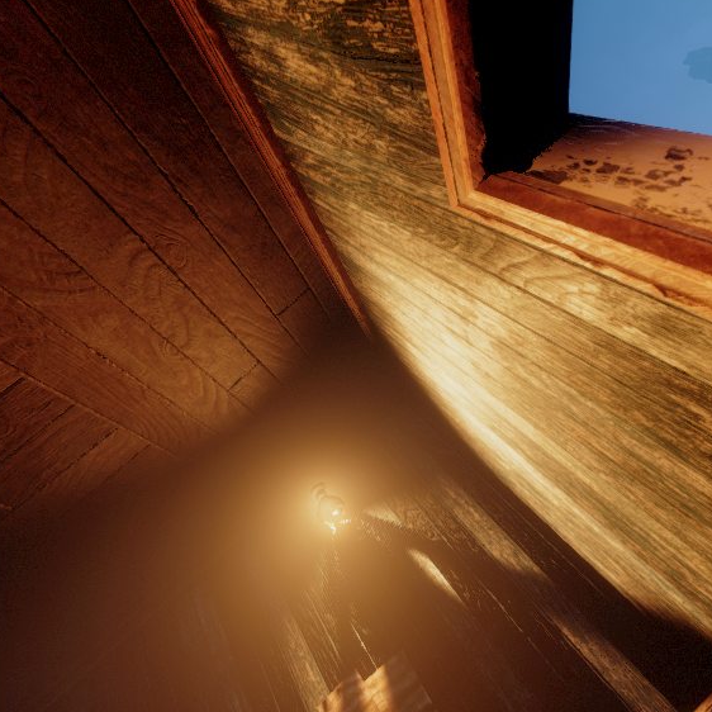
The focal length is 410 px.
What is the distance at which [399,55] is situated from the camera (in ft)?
3.27

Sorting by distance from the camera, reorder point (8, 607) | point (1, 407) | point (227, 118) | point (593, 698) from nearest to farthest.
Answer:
point (227, 118)
point (1, 407)
point (593, 698)
point (8, 607)

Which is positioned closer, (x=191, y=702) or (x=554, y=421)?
(x=554, y=421)

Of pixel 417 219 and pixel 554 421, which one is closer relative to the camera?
pixel 417 219

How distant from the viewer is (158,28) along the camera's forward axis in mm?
1780

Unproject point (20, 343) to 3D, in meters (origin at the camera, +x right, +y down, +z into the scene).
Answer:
(-1.81, -0.07, 2.16)

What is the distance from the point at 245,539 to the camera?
13.3 ft

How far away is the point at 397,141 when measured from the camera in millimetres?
1267

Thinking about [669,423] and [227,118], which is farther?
[227,118]

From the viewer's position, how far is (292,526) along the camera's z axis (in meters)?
4.01

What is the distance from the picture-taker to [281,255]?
277cm

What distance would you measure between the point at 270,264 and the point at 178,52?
122cm

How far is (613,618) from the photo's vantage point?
284cm

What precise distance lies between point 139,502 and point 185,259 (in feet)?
6.84

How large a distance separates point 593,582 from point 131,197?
12.8 feet

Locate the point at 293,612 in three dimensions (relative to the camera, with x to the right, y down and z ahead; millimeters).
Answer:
(-551, 2224, 3569)

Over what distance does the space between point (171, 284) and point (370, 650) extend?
3.10m

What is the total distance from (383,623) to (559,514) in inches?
65.0

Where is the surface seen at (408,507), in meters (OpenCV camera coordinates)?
(0.47, 1.37, 3.72)

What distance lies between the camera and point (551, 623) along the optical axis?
2.94 metres

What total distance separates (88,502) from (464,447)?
123 inches

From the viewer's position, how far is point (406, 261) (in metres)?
1.89

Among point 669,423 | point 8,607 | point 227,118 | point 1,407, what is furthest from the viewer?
point 8,607
